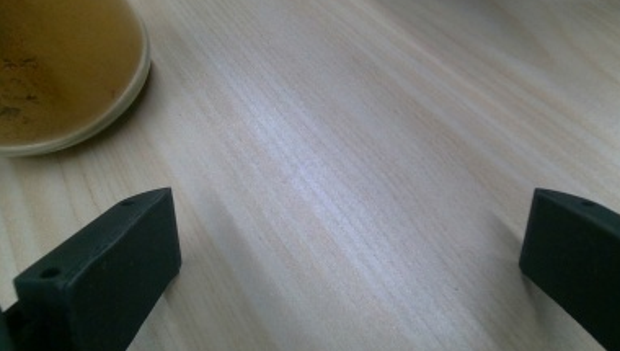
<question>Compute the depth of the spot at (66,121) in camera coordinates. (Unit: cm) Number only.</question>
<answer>14.6</answer>
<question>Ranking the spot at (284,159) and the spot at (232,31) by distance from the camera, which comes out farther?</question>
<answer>spot at (232,31)</answer>
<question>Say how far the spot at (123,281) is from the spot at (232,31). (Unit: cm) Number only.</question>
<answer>15.5</answer>
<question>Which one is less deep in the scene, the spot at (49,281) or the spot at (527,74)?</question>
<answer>spot at (49,281)</answer>
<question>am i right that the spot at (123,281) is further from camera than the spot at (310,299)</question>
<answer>no</answer>
